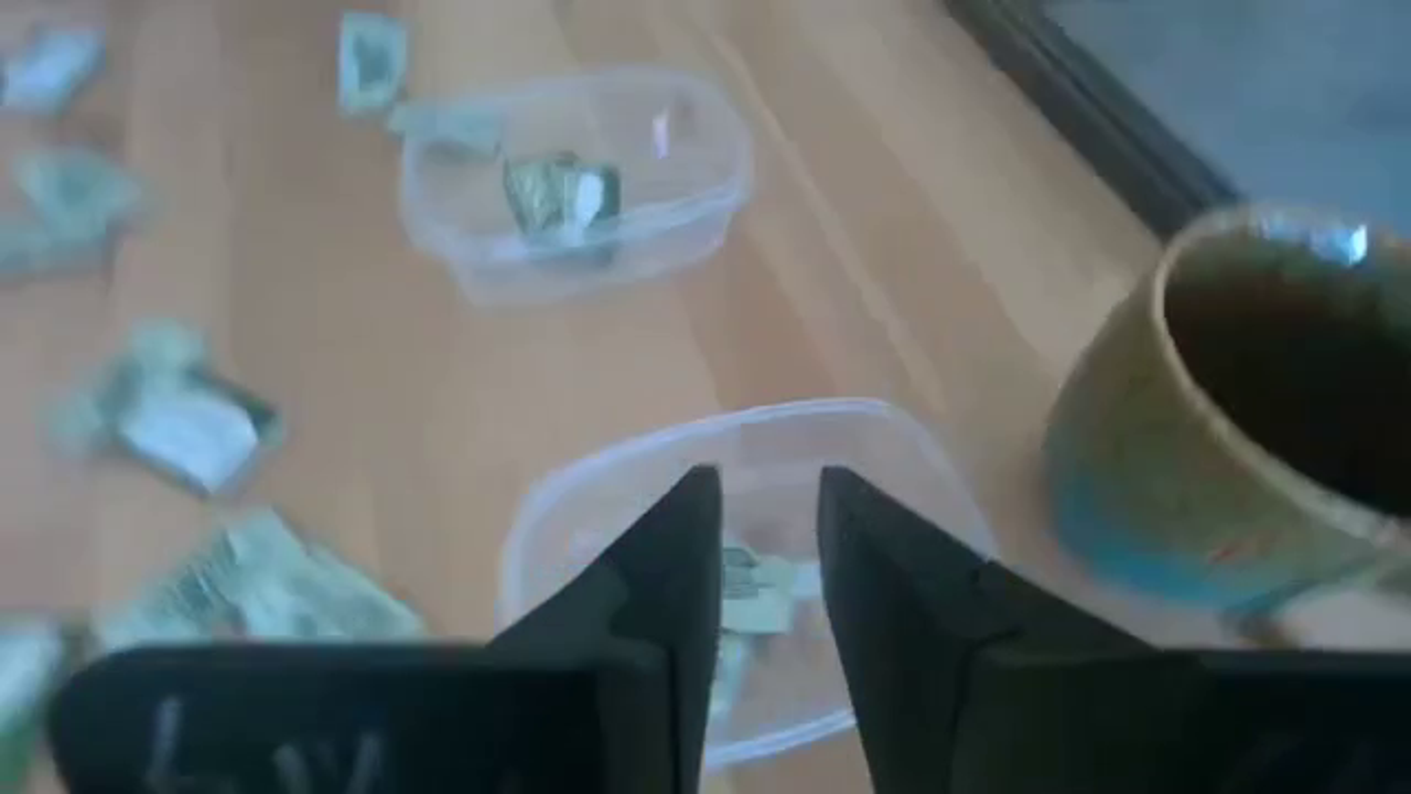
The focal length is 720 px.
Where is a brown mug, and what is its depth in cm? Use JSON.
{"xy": [1226, 444], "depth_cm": 16.9}
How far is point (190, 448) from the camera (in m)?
0.276
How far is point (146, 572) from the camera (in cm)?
25.2
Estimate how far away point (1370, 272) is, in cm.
20.6
